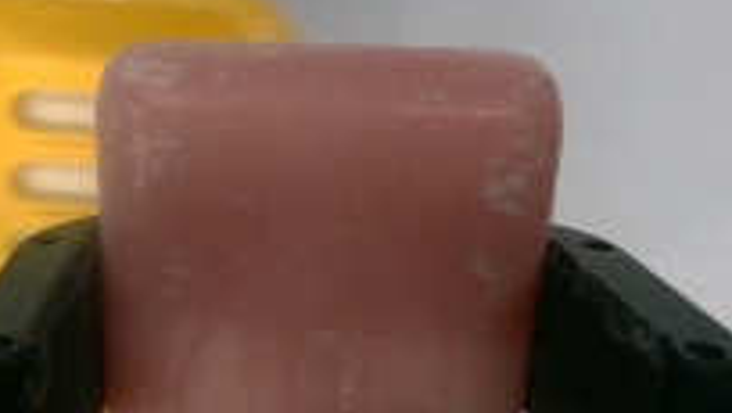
**Question:** Determine the additional camera distance of the spot at <84, 80> over the spot at <367, 368>.
**Answer:** Around 3.7 inches

**Question:** I want to know how far the spot at <231, 350> is from the camera.
**Answer:** Around 3.2 inches

**Question:** For this image, determine the depth of the spot at <242, 292>.
**Answer:** Around 3.2 inches

**Question:** How far is the spot at <235, 299> located from the spot at <285, 98>?
**Answer:** Around 0.8 inches

**Question:** How far into the scene is the spot at <44, 213>, counting from the camera?
**Answer:** Around 7.1 inches

**Question:** How far does the spot at <235, 299> lie from the point of view of this shot?
**Answer:** Around 3.2 inches

